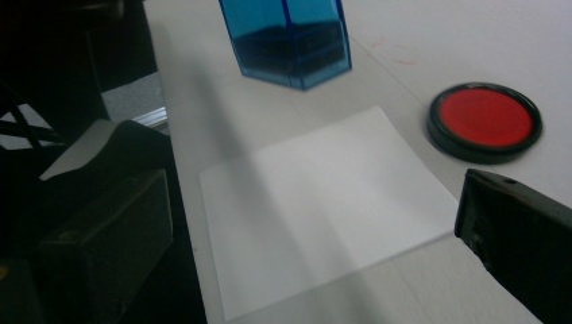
Q1. what depth is the white paper sheet at (323, 205) at
Measure in millimeters. Just the number.
A1. 192

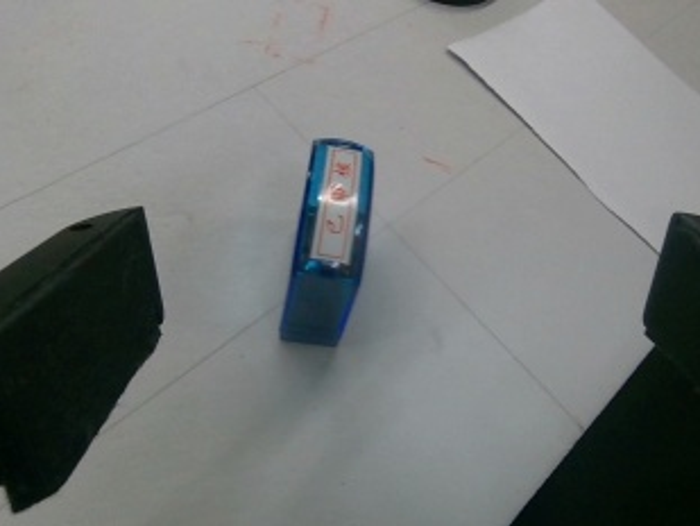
Q2. what depth is the blue plastic rectangular stamp at (338, 198) at
Measure in millimeters. Just the number.
A2. 135

